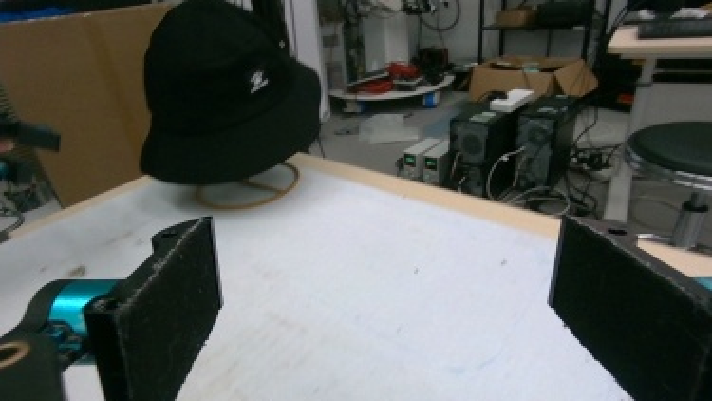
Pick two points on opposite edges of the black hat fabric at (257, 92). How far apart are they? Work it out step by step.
Physical size ≈ 22.0 cm
Endpoints: (145, 88), (320, 95)
Size in pixels = √((320 − 145)² + (95 − 88)²) = 175 px
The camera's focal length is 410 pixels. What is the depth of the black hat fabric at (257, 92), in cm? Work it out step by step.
Depth = focal length × physical size / size in pixels = 410 × 22.0 / 175 = 51.5 cm
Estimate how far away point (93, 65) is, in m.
1.70
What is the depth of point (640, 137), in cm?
95.2
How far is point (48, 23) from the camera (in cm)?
156.6
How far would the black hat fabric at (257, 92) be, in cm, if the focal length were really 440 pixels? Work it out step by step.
Depth = focal length × physical size / size in pixels = 440 × 22.0 / 175 = 55.3 cm
